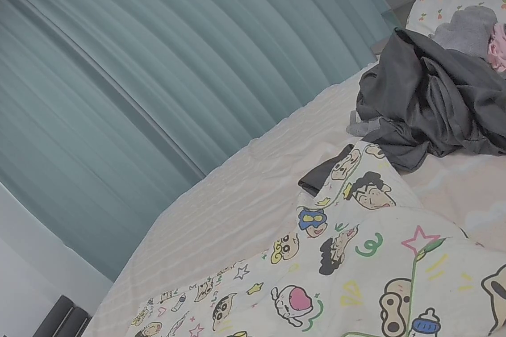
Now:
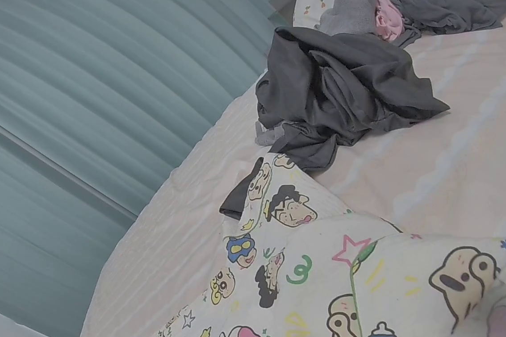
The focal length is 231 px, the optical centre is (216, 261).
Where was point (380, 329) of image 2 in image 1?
[427, 314]
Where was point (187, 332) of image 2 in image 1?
[237, 283]
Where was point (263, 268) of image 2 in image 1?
[331, 240]
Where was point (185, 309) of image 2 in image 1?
[241, 263]
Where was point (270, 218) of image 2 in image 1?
[349, 198]
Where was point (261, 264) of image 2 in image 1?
[330, 237]
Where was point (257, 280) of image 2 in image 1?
[321, 250]
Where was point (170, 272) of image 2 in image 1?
[231, 230]
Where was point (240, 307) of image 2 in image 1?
[299, 270]
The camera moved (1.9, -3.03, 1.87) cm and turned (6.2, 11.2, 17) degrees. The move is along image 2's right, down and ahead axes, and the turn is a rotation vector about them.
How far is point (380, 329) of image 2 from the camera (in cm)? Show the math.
Same point in image 1: (427, 314)
Lens distortion: too large to triangulate
Depth ≈ 11.4 cm
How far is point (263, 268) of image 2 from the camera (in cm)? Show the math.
Same point in image 1: (331, 240)
Lens distortion: too large to triangulate
Depth ≈ 22.3 cm
